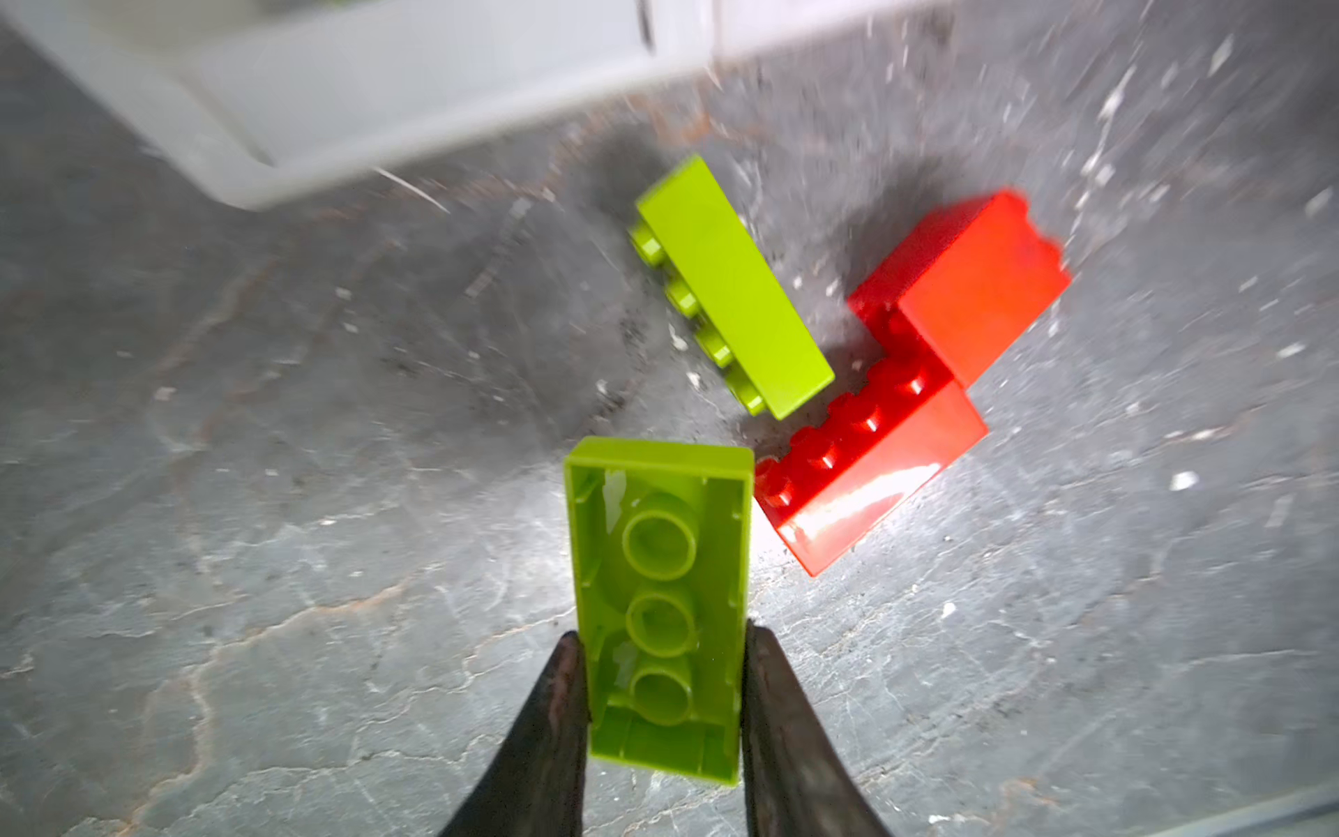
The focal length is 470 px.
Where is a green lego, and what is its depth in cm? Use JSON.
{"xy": [657, 498], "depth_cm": 8.3}
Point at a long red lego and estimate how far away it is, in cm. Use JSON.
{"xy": [973, 277], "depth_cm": 12.6}
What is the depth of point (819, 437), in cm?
14.4
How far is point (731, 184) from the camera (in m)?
0.147
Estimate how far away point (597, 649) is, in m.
0.094
